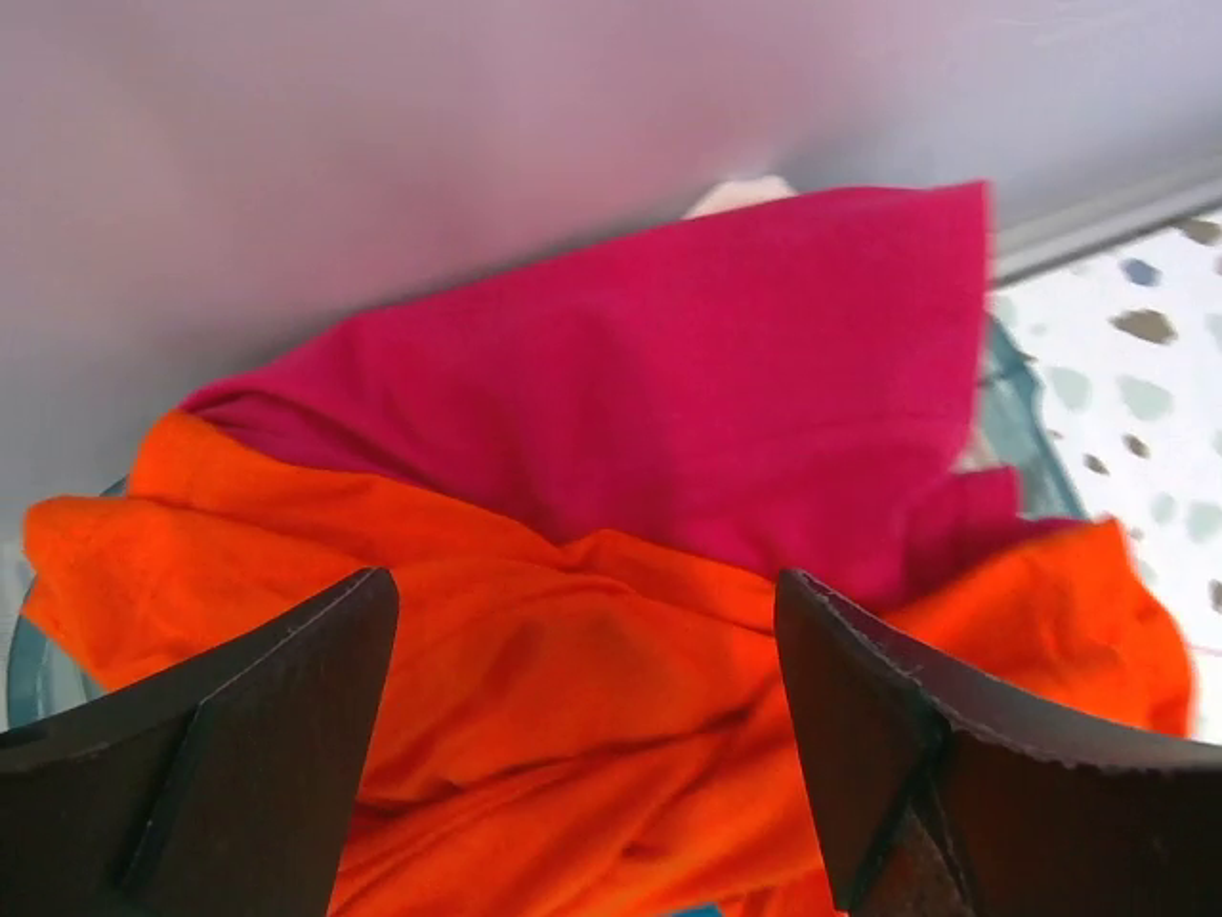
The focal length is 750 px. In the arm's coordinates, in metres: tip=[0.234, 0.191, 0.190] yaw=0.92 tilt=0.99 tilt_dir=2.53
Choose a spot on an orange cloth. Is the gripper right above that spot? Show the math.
Orange cloth: at (583, 753)
Where the gripper would land: (606, 584)
Error right in the image ≈ -0.006 m
Error up in the image ≈ -0.048 m
Image right, in the arm's axes = (cos(yaw), sin(yaw)) = (cos(0.92), sin(0.92)) = (0.606, 0.796)
Image up, in the arm's axes = (-sin(yaw), cos(yaw)) = (-0.796, 0.606)
Move = error right × image right + error up × image up = -0.006 × (0.606, 0.796) + (-0.048) × (-0.796, 0.606) = (0.035, -0.034) m
New position = tip + move = (0.234, 0.191) + (0.035, -0.034) = (0.269, 0.157) m
Length of the move = √(0.035² + (-0.034)²) = 0.049 m
Lined up (within 0.02 m)? 0.049 ≥ 0.02, so no
